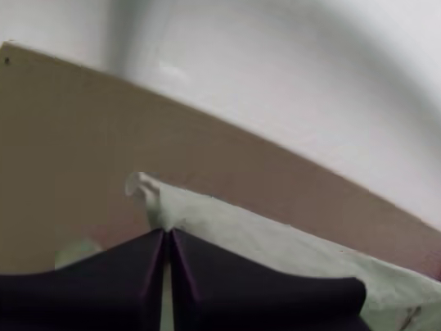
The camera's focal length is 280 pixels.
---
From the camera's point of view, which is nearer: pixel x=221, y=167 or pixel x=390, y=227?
pixel x=221, y=167
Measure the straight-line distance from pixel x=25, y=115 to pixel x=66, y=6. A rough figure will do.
150 millimeters
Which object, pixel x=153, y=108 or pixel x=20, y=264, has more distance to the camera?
pixel x=153, y=108
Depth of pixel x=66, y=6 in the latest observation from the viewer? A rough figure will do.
267 millimeters
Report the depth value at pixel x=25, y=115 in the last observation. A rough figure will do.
232 millimeters
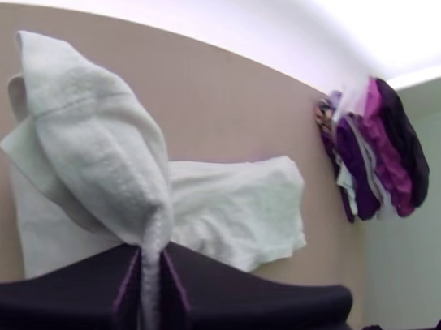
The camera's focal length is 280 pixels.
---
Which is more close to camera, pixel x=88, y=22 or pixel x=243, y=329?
pixel x=243, y=329
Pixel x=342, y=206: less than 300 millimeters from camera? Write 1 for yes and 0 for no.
0
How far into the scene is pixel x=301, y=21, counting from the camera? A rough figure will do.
533 millimeters
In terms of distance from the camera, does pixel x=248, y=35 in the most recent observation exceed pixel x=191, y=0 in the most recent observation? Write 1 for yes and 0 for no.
1
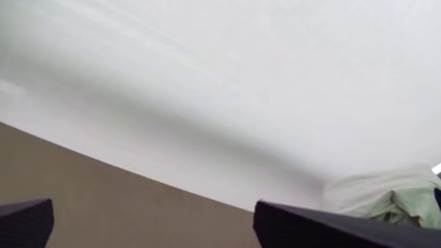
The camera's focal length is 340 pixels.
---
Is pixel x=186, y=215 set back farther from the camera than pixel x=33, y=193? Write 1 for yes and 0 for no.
1
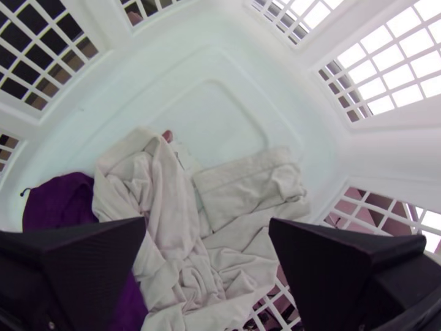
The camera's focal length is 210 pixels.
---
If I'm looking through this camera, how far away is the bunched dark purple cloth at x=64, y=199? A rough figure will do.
180 millimeters
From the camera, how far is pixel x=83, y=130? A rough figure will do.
209 millimeters
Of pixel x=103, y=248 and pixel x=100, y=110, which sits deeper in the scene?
pixel x=100, y=110
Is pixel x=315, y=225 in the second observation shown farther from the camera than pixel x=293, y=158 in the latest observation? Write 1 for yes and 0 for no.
1
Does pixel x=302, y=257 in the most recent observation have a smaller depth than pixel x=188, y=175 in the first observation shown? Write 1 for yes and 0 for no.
1
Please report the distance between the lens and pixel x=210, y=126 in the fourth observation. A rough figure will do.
232 millimeters
